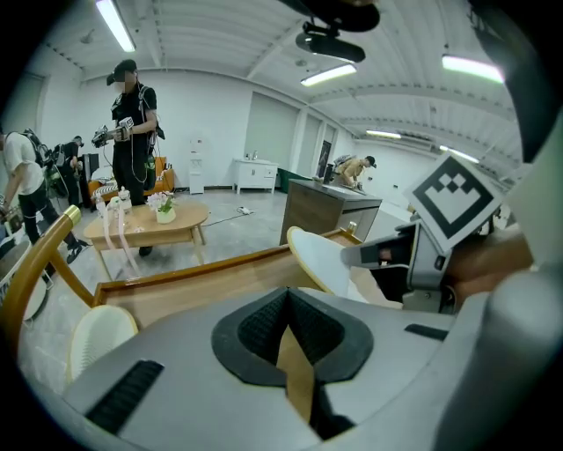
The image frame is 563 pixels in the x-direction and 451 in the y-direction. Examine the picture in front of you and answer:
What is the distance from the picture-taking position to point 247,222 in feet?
5.990

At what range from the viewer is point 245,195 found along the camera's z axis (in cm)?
284.9

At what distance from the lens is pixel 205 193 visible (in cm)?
259.5

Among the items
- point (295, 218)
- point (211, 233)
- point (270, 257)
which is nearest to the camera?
point (270, 257)

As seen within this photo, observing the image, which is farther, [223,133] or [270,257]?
[223,133]

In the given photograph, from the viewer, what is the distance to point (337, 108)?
10.176 feet

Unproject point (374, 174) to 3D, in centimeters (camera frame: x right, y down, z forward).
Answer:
(357.0, -195.4, 457.7)

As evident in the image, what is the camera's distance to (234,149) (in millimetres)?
2762

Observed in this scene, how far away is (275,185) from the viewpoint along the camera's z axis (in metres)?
3.689

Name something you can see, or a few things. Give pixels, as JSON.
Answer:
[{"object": "low wooden table", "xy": [157, 227]}]

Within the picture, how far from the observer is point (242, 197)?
8.879ft

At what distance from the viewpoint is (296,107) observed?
122.02 inches

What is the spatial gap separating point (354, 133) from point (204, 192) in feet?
18.431

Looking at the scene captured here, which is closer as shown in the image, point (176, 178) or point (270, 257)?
point (270, 257)

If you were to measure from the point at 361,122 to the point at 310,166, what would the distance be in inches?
90.05

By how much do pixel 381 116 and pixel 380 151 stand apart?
1.789 m

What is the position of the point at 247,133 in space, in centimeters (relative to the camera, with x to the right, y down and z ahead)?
(-90.9, -219.2, 281.0)

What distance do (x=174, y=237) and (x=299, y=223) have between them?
2.741ft
